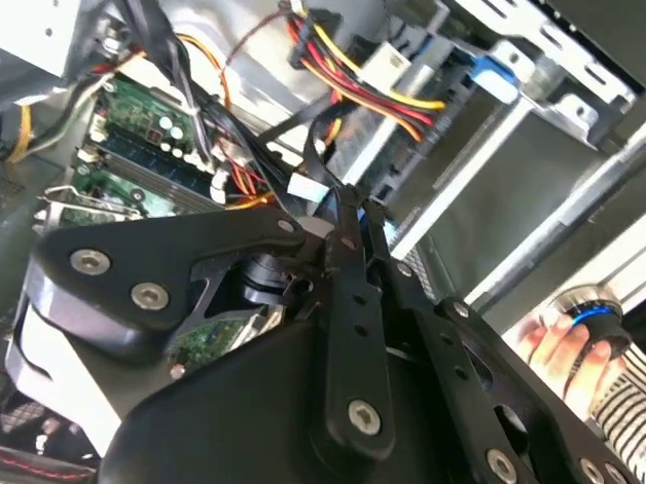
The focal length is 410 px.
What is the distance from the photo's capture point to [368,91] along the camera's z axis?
0.159m

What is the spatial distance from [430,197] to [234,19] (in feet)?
0.641

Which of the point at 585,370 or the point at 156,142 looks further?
the point at 585,370

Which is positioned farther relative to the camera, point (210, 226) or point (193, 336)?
point (193, 336)

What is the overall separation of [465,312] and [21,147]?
1.042 feet

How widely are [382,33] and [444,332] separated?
0.245 metres

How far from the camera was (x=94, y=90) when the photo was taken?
27.9 centimetres

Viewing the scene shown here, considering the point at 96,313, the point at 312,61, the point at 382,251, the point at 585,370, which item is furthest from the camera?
the point at 585,370

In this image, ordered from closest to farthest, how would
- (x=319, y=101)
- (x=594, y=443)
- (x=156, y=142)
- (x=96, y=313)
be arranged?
(x=96, y=313)
(x=594, y=443)
(x=319, y=101)
(x=156, y=142)

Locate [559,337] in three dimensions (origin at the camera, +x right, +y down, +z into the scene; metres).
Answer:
(0.231, 0.094, 0.397)

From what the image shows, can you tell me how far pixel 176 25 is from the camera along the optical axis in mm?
277

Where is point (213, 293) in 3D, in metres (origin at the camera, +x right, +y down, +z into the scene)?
(-0.026, 0.012, 0.099)

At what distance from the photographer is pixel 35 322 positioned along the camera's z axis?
6.8 cm

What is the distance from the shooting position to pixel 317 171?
16.2 centimetres

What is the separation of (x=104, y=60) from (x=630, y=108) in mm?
278

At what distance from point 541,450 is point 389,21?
0.266 meters

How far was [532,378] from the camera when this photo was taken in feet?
0.329

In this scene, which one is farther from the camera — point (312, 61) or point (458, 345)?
point (312, 61)

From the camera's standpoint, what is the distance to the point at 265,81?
0.299 metres

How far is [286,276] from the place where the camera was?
110 mm

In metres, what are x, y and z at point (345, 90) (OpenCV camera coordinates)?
(0.009, -0.060, 0.162)

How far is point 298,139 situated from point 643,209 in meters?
0.225

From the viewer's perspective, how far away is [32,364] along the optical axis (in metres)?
0.072
